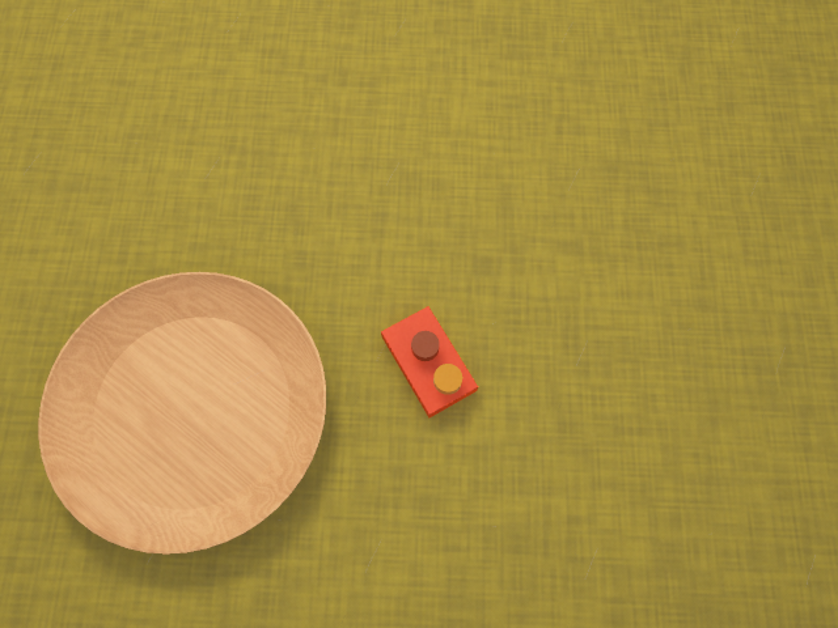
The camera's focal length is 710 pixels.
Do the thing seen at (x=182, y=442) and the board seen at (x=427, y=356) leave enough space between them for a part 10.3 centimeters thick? No.
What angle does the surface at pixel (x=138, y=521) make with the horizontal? About 33°.
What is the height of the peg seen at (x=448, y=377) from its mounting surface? About 1.1 centimeters.
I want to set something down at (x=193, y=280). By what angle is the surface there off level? About 41°.
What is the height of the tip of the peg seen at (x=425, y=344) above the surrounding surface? About 1.1 centimeters.
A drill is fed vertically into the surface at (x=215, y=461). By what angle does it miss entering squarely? About 0°.
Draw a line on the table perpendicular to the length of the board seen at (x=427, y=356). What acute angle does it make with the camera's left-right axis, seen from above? About 30°.
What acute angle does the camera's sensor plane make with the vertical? About 71°.
